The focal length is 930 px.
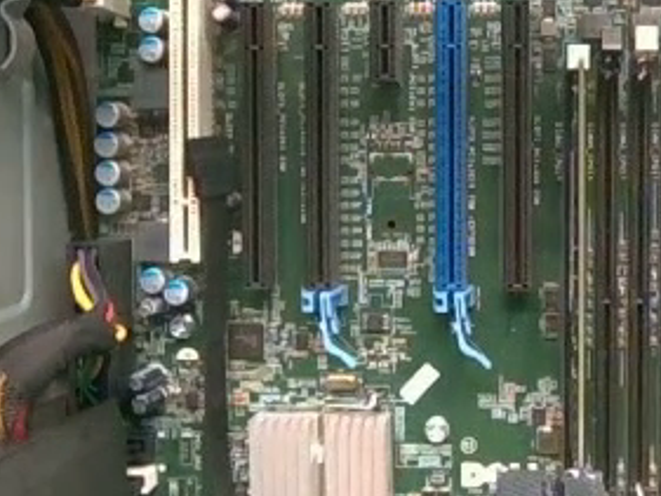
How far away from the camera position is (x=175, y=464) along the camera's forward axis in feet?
1.047

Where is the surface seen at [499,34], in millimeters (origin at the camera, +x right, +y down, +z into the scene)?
(53, -68, 286)

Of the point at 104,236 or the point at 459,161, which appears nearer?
the point at 459,161

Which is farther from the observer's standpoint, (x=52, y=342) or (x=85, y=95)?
(x=85, y=95)

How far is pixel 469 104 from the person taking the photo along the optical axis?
0.289 meters

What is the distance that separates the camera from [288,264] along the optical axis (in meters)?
0.306

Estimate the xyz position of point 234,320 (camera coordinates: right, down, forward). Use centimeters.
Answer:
(-3.0, 2.3, 31.0)

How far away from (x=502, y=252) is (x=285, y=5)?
105 millimetres

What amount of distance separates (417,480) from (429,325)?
0.165ft

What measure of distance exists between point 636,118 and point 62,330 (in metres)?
0.175

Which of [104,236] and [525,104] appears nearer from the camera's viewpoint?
[525,104]

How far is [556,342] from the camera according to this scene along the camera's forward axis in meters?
0.290

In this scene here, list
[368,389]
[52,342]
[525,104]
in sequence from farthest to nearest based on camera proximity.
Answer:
[368,389] → [525,104] → [52,342]

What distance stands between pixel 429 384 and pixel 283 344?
49 mm

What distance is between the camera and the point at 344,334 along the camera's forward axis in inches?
11.95

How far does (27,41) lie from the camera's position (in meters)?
0.272

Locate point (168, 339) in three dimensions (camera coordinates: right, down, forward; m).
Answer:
(-0.051, 0.029, 0.316)

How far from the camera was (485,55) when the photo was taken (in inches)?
11.31

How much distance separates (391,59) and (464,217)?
5.4 centimetres

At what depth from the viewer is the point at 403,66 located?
29.2cm

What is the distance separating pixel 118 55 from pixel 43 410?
11.4 cm

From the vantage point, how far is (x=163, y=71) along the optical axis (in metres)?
0.302

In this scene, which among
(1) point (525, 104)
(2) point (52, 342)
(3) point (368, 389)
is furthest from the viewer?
(3) point (368, 389)
